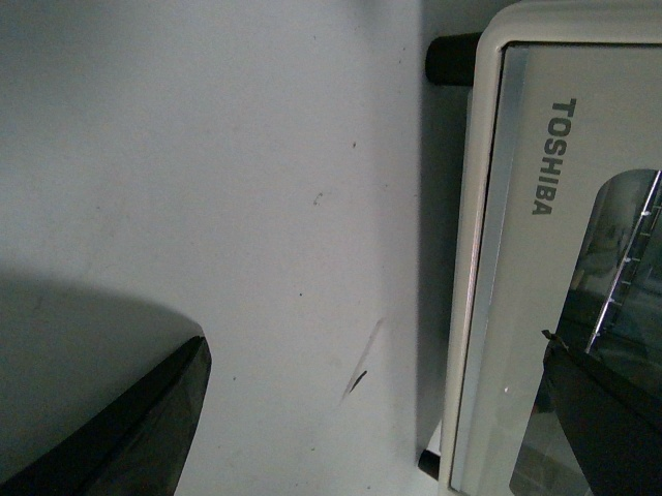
how far left right up down to get on the oven at <512, 342>
(in millimetres) No need to be exact. Answer in a sentence.
=> The lateral and vertical move bringing the gripper in line with the oven at <512, 342> is 66 millimetres to the right and 47 millimetres down.
The oven at <512, 342>: still ahead of the fingertips after they advance 70 millimetres in the direction they face? (yes/no)
=> No
